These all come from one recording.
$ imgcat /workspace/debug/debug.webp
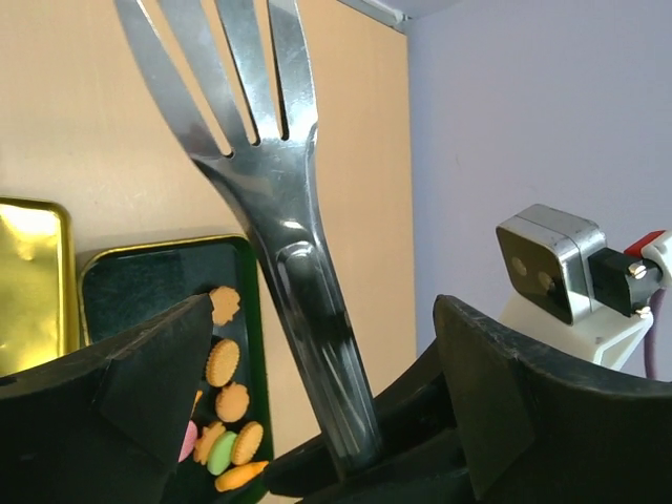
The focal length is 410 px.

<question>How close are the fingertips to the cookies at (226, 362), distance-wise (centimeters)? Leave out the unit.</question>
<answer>31.8</answer>
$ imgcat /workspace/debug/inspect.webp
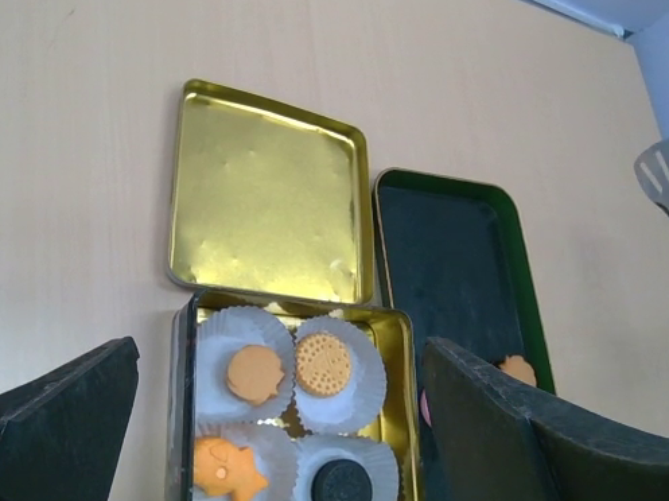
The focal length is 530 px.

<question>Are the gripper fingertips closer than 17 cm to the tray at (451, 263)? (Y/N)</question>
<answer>N.</answer>
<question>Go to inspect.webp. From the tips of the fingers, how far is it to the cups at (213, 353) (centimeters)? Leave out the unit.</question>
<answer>22.7</answer>
